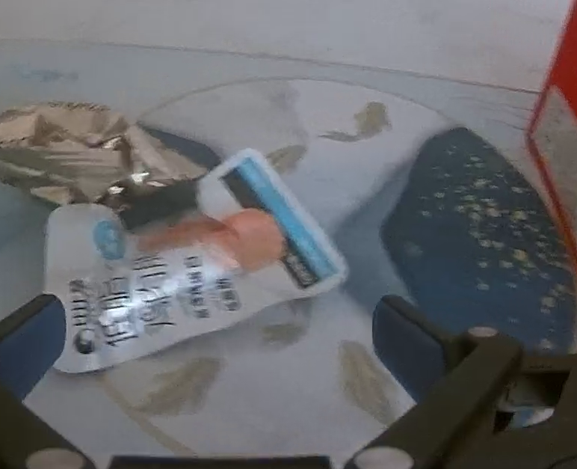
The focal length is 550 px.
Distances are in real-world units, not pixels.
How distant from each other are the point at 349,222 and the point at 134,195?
0.325 ft

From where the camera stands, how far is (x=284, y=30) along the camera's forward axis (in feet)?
1.246

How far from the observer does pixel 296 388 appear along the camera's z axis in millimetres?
200

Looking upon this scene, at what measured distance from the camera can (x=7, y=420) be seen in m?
0.065

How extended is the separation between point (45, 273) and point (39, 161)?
4.7cm

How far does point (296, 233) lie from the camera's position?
0.227m

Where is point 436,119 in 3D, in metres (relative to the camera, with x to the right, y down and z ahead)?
(0.091, -0.068, 0.326)

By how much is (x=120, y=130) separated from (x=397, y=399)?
6.17 inches

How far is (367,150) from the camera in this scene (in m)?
0.298

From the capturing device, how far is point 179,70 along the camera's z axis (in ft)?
1.085

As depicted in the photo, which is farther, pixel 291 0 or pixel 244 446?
pixel 291 0

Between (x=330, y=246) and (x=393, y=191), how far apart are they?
6.9cm

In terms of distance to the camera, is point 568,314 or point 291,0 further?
point 291,0

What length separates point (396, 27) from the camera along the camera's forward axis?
1.324 feet

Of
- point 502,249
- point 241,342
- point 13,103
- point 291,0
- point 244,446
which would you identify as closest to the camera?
point 244,446

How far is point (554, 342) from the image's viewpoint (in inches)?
8.85

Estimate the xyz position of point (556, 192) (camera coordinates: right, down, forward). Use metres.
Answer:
(0.148, -0.019, 0.281)

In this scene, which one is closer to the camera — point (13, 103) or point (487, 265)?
point (487, 265)

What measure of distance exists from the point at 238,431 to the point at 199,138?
16.1cm

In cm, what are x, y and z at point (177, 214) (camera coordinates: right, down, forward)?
(-5.0, -0.9, 25.0)

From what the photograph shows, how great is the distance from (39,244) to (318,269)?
0.396 ft

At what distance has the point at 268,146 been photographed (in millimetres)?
290

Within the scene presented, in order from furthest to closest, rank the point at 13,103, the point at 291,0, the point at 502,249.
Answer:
the point at 291,0, the point at 13,103, the point at 502,249
